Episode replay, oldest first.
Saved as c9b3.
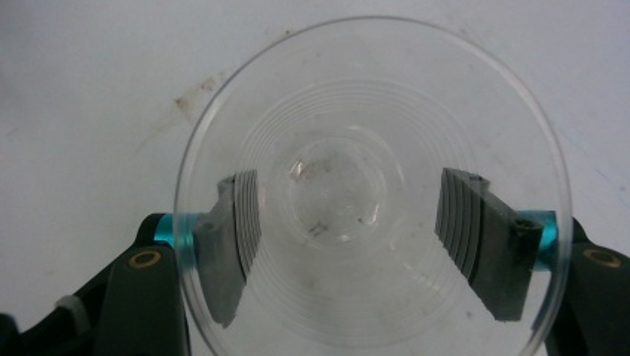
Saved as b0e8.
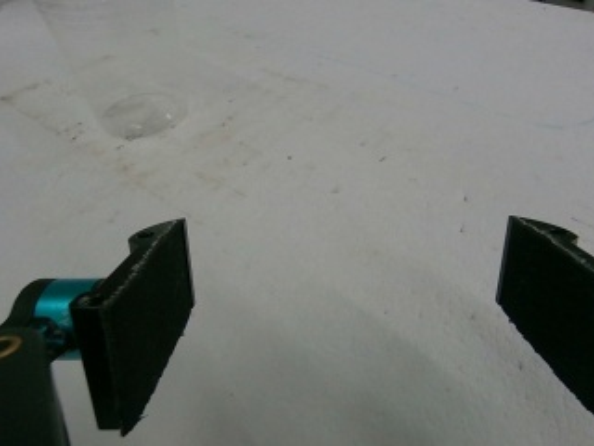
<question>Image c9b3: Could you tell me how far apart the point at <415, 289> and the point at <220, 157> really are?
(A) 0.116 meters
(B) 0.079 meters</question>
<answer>A</answer>
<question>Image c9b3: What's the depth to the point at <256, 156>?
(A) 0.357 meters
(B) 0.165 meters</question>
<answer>B</answer>
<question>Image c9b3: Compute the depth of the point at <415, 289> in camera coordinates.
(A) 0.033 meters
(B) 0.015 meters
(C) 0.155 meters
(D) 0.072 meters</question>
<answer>C</answer>
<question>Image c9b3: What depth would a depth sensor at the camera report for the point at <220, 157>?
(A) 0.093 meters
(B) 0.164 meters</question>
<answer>B</answer>
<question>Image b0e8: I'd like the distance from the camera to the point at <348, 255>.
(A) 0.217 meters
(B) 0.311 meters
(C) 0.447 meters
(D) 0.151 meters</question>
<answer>D</answer>
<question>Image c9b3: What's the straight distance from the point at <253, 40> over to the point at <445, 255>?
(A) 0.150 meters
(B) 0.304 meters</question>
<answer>A</answer>
